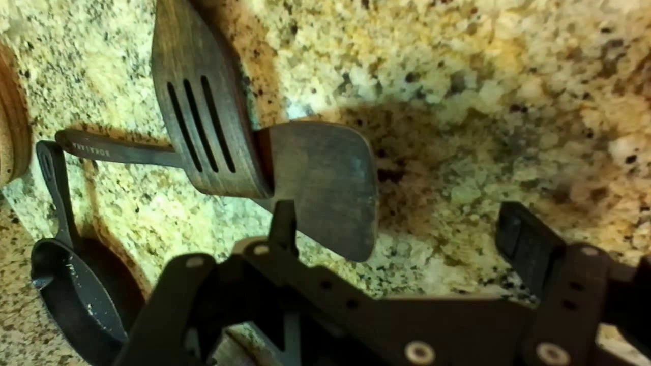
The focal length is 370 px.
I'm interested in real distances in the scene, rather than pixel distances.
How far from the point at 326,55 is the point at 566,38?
10.6 centimetres

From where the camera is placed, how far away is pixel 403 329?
7.5cm

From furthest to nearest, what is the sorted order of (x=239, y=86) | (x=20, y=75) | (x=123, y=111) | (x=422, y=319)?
(x=20, y=75)
(x=123, y=111)
(x=239, y=86)
(x=422, y=319)

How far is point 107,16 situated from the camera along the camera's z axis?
0.876ft

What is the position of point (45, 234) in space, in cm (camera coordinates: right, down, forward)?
(-33.4, 6.0, 44.3)

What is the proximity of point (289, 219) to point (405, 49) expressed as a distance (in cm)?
9.7

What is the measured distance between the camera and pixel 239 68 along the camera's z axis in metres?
0.223

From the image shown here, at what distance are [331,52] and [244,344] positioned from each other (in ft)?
0.814

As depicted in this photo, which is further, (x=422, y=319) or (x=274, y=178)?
(x=274, y=178)

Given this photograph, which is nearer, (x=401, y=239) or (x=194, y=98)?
(x=401, y=239)

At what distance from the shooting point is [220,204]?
0.273 m

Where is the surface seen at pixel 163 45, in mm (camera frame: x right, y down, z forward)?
(-102, -86, 233)

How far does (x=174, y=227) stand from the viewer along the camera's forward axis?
1.015 feet

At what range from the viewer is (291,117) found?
216 mm

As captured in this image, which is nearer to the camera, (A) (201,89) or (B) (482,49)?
(B) (482,49)

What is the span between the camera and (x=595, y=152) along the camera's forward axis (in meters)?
0.151

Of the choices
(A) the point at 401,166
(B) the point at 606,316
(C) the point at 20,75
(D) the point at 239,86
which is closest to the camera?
(B) the point at 606,316

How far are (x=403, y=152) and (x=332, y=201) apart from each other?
0.046 metres

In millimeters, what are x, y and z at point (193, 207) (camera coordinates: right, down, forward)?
(-104, 18, 289)

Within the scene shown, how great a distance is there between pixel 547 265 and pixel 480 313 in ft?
0.170

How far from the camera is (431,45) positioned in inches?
6.59

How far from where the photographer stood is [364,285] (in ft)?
0.757

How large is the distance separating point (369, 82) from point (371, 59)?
0.011 metres
